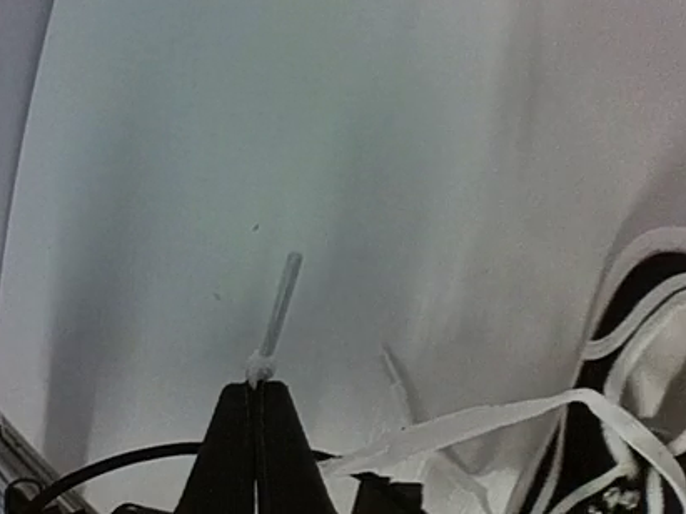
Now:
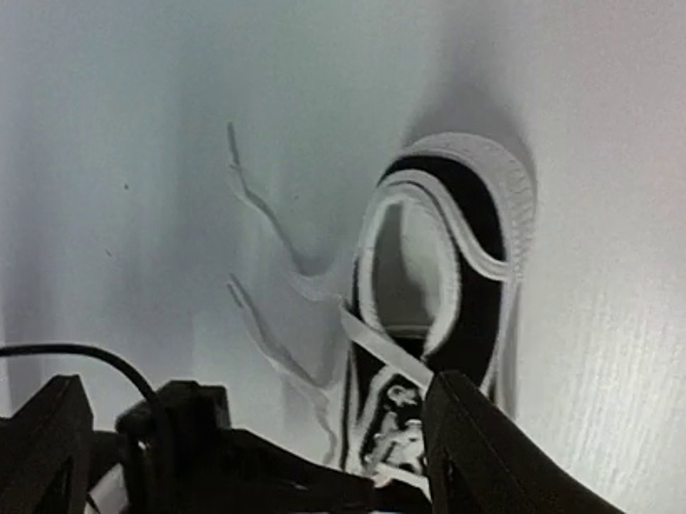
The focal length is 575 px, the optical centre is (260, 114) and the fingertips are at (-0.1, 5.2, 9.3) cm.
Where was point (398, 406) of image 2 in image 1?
[608, 507]
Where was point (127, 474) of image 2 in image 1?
out of view
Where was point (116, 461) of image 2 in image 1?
out of view
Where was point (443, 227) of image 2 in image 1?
out of view
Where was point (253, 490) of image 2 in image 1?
out of view
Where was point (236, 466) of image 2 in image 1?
out of view
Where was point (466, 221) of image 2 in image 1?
out of view
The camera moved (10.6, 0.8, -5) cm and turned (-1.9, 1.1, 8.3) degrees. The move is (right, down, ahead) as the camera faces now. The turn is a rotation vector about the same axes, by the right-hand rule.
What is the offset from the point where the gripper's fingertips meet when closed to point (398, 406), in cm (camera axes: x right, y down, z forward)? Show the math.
Same point in image 1: (608, 507)
Lens distortion: too large to triangulate
Estimated depth: about 23.0 cm
Right of the camera: about 6.2 cm
Down from the camera: about 13.1 cm
Offset = (right, down, depth) - fingertips = (6.2, 13.1, 23.0) - (-0.1, 5.2, 9.3) = (6.3, 7.9, 13.7) cm
Is that point where the fingertips would close? no
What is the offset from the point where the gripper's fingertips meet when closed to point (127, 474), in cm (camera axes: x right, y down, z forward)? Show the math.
Same point in image 1: out of view, so can't triangulate
Estimated depth: about 21.0 cm
Right of the camera: about -5.7 cm
Down from the camera: about 15.5 cm
Offset = (right, down, depth) - fingertips = (-5.7, 15.5, 21.0) - (-0.1, 5.2, 9.3) = (-5.6, 10.3, 11.7) cm
Is that point where the fingertips would close? no
